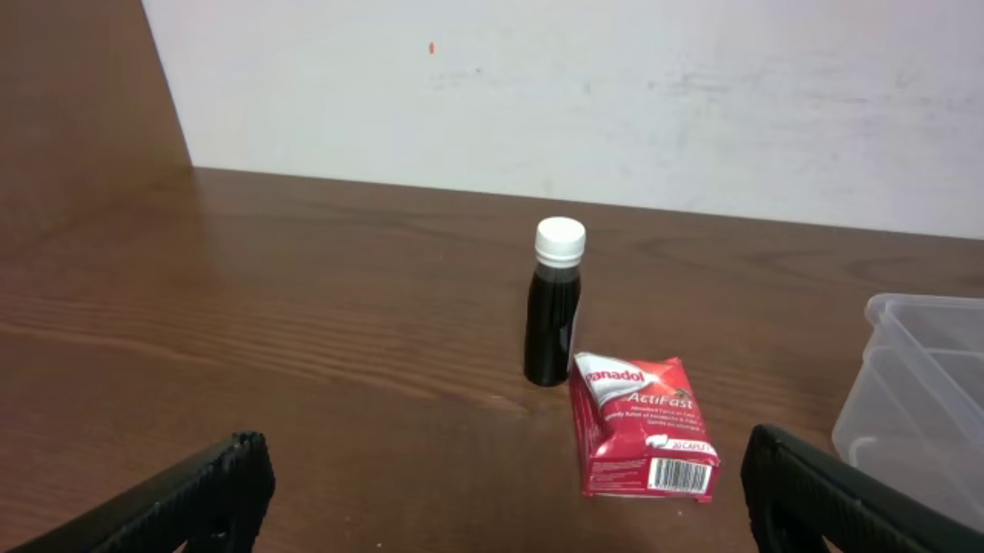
Estimate the left/right move needed to align the gripper with the white cap. Report lengths in centimetres. Round it. Just the number. Positive means left. -> -4
Estimate the distance between the camera and the white cap. Report lengths in centimetres. Round it. Just the number. -> 30
